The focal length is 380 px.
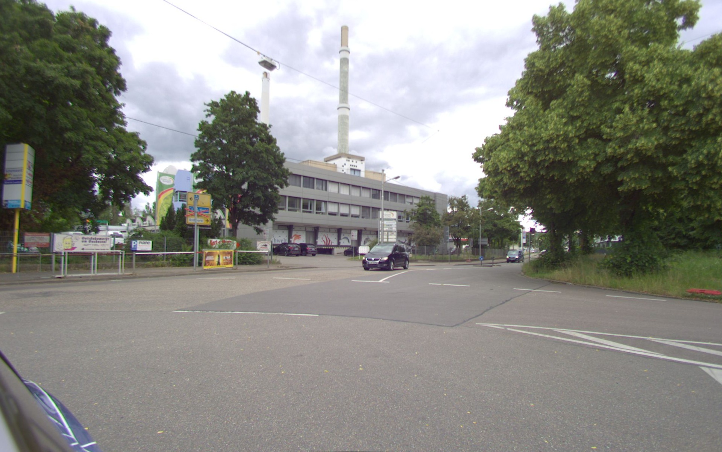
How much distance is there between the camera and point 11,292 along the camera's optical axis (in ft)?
34.1

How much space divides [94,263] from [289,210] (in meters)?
37.4

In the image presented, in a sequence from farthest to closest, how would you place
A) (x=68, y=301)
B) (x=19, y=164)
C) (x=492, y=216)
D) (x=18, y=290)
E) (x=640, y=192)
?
(x=492, y=216) → (x=640, y=192) → (x=19, y=164) → (x=18, y=290) → (x=68, y=301)

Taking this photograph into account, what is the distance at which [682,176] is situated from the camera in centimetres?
1306

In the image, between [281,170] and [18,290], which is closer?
[18,290]

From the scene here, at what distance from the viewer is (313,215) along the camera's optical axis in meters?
54.4

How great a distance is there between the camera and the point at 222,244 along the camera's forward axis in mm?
23178

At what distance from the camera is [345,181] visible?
5926 centimetres

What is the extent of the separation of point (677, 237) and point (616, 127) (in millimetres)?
39564

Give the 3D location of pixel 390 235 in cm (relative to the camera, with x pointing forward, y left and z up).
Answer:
(4137, -381, -118)

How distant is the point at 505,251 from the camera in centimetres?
7583

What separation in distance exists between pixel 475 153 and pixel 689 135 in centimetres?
1586

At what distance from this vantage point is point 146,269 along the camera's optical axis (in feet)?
63.4

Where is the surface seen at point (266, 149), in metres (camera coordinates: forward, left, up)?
(24.67, 5.88, 4.82)

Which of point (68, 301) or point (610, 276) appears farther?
point (610, 276)

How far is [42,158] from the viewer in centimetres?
1828

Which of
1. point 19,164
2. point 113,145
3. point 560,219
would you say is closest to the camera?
point 19,164

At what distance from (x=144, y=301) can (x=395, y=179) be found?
3024cm

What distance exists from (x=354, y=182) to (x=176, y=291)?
51.1 metres

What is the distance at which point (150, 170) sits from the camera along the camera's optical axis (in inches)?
760

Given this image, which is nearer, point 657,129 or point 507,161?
point 657,129

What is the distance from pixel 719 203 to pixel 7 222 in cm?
2894

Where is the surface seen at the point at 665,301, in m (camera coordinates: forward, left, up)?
(10.84, -8.96, -2.15)
